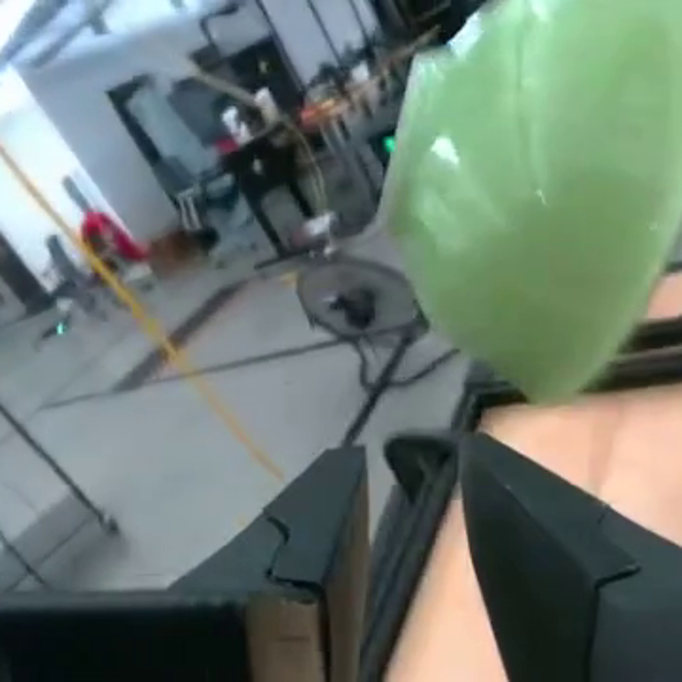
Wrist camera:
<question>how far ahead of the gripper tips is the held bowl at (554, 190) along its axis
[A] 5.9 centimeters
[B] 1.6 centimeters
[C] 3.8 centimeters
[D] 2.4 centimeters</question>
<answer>C</answer>
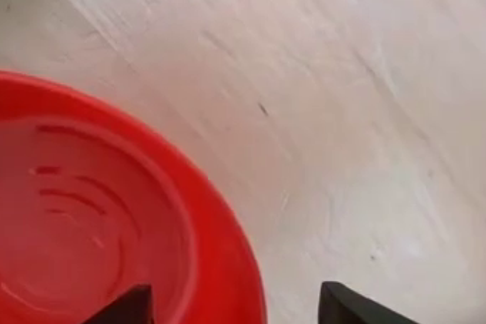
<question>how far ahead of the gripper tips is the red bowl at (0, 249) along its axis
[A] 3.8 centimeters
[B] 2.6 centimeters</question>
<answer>A</answer>
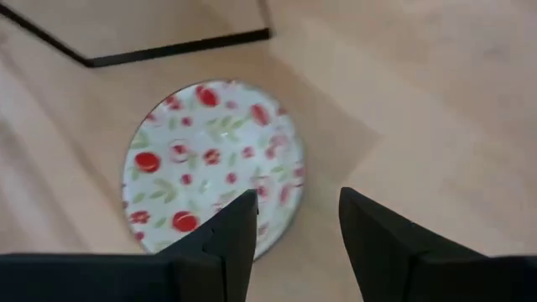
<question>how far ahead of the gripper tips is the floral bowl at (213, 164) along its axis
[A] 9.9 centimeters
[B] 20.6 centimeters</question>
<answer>A</answer>
